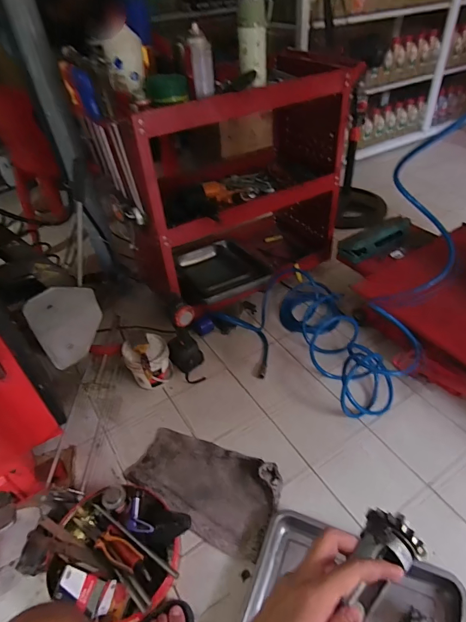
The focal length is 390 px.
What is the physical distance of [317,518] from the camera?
0.859 meters

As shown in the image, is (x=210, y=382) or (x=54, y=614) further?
(x=210, y=382)

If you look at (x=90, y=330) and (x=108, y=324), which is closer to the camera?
(x=90, y=330)

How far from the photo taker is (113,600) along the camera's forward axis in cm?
73.6

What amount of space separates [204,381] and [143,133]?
684mm

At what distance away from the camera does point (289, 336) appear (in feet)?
4.244

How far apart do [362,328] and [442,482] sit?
1.780 ft

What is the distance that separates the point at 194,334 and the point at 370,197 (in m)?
1.115

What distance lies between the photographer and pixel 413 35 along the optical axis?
6.974ft

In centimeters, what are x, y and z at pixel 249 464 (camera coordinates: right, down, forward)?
(4.2, 38.2, 95.2)

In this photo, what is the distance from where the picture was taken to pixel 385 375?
106.7 centimetres

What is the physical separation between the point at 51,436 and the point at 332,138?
49.65 inches

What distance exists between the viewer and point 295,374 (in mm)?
1167

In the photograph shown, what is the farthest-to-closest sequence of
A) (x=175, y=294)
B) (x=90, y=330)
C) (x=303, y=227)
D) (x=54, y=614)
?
1. (x=303, y=227)
2. (x=175, y=294)
3. (x=90, y=330)
4. (x=54, y=614)

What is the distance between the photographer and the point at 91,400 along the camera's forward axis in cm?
106.6

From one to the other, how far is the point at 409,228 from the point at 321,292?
39.7 cm

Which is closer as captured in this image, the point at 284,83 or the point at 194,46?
the point at 194,46

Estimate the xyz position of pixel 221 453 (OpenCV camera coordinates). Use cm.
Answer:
(-3.1, 36.7, 98.7)

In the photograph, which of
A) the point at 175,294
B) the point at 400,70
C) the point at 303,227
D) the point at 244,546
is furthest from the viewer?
the point at 400,70

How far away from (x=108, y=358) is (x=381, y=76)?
6.893ft

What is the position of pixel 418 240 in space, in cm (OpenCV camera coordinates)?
(62.5, -23.5, 129.1)

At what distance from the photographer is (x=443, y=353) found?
975 mm

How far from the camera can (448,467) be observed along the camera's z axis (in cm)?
90.9
